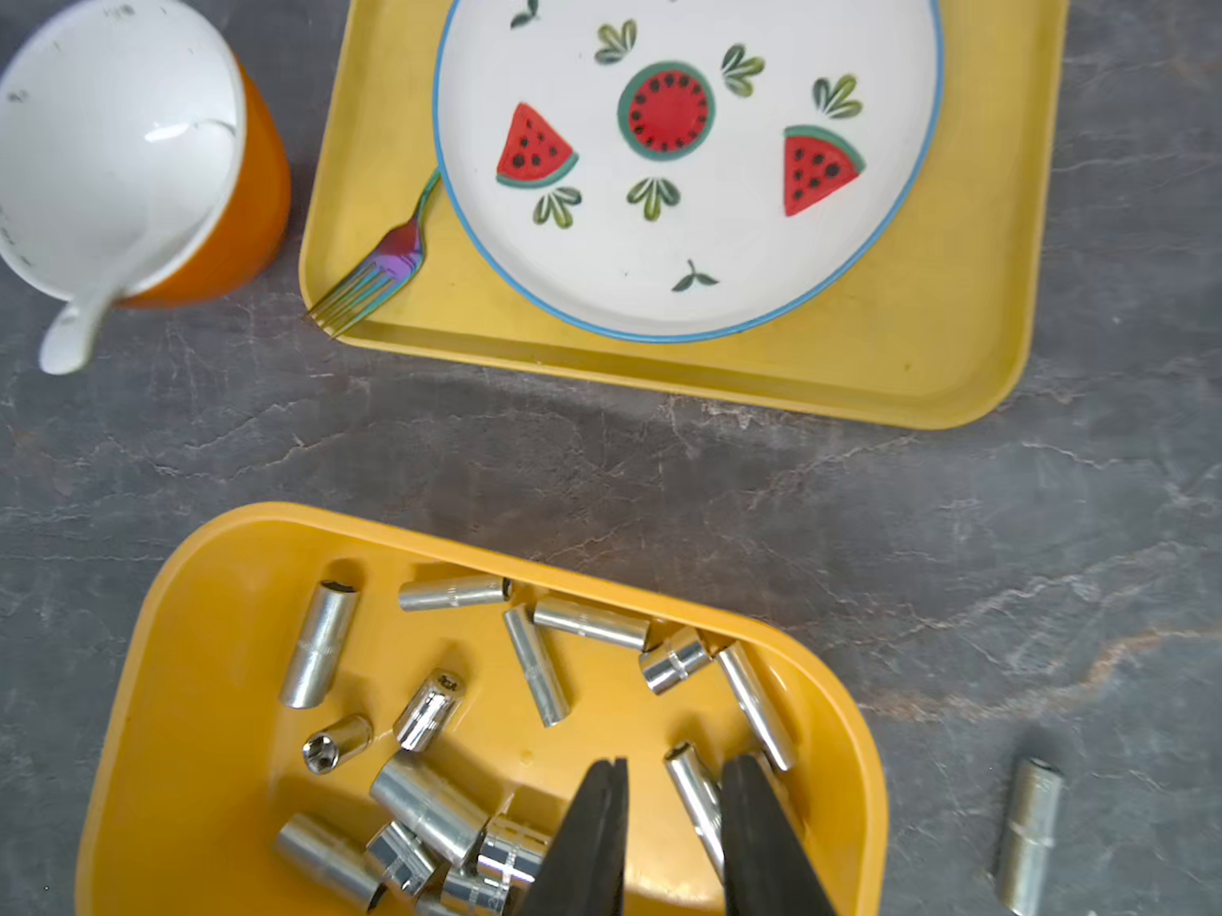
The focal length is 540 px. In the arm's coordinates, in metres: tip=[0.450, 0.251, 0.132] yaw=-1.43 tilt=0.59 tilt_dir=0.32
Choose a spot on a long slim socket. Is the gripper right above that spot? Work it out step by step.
Long slim socket: pixel (531, 651)
Where the gripper would land: (710, 656)
Offset right in the image ~ -0.072 m
Offset up in the image ~ -0.001 m
Image right, in the arm's axes = (cos(yaw), sin(yaw)) = (cos(-1.43), sin(-1.43)) = (0.140, -0.990)
Image up, in the arm's axes = (-sin(yaw), cos(yaw)) = (0.990, 0.140)
Move = offset right * image right + offset up * image up = -0.072 * (0.140, -0.990) + (-0.001) * (0.990, 0.140) = (-0.011, 0.071) m
Target = tip + move = (0.450, 0.251) + (-0.011, 0.071) = (0.439, 0.322) m
Length of the move = sqrt((-0.011)**2 + 0.071**2) = 0.072 m
Lined up (within 0.02 m)? 0.072 >= 0.02, so no
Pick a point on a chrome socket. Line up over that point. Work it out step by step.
Chrome socket: pixel (345, 737)
Where the gripper would land: (710, 656)
Offset right in the image ~ -0.148 m
Offset up in the image ~ -0.035 m
Image right, in the arm's axes = (cos(yaw), sin(yaw)) = (cos(-1.43), sin(-1.43)) = (0.140, -0.990)
Image up, in the arm's axes = (-sin(yaw), cos(yaw)) = (0.990, 0.140)
Move = offset right * image right + offset up * image up = -0.148 * (0.140, -0.990) + (-0.035) * (0.990, 0.140) = (-0.055, 0.142) m
Target = tip + move = (0.450, 0.251) + (-0.055, 0.142) = (0.395, 0.393) m
Length of the move = sqrt((-0.055)**2 + 0.142**2) = 0.152 m
Lined up to begin with (within 0.02 m)? 0.152 >= 0.02, so no
